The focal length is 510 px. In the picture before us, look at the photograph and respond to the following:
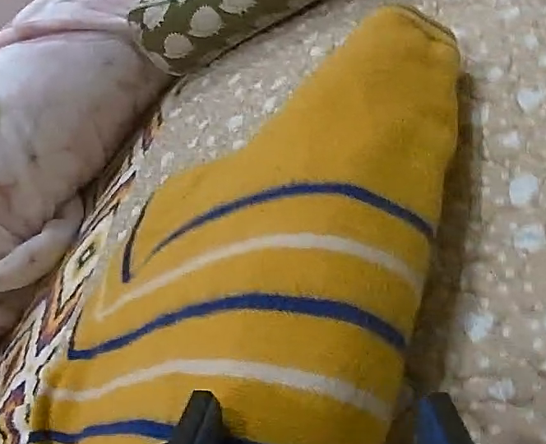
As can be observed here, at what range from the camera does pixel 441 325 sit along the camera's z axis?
17.3 centimetres

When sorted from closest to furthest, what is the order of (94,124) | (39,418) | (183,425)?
(183,425)
(39,418)
(94,124)

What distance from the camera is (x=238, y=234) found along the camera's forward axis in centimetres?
17.0

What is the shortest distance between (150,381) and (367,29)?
0.182 m

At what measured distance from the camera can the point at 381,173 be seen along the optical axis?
170mm

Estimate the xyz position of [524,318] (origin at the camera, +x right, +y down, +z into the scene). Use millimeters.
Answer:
(83, 31, 151)

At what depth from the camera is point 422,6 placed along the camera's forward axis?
32.9cm

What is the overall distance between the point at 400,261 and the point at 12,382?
1.375 feet

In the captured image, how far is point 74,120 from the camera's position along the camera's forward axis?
20.82 inches

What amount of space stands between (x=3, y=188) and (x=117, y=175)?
0.140 metres

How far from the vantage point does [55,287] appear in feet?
1.608

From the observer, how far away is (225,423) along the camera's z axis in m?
0.127

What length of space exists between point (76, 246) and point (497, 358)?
470mm

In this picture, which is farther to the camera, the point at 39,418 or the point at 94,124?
the point at 94,124

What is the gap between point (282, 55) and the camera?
1.411 ft

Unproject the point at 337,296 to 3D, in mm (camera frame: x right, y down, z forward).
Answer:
(18, 21, 144)

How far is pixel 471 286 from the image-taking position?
0.571ft

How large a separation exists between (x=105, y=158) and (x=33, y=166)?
0.115m

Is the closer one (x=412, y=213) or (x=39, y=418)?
(x=412, y=213)

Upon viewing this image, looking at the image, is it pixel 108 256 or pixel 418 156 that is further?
pixel 108 256

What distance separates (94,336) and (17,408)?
0.711 feet

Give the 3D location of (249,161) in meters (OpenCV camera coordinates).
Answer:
(-0.009, -0.024, 0.201)

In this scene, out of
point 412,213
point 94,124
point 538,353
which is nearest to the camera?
point 538,353
